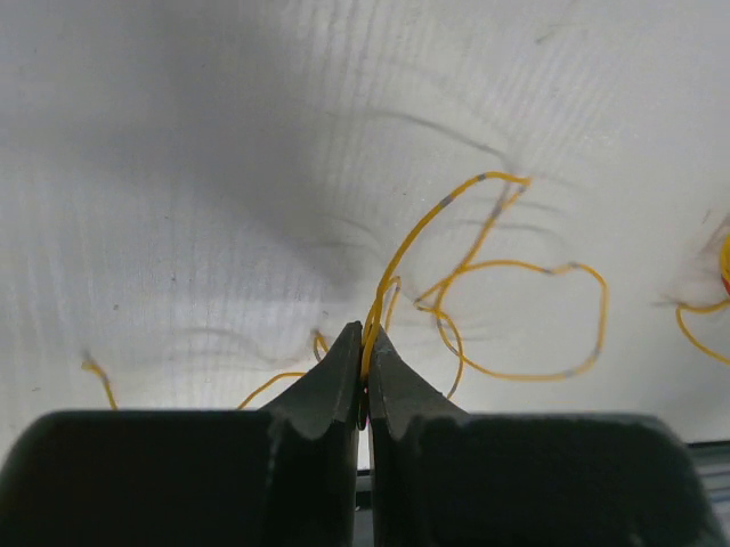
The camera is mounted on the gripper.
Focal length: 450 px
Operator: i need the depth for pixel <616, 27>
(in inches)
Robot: About 4.9 inches
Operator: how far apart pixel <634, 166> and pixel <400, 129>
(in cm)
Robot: About 9.0 centimeters
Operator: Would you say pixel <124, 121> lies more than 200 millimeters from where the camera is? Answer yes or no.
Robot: No
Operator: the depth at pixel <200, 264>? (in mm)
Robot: About 136 millimeters
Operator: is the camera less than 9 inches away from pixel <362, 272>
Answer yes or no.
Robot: Yes
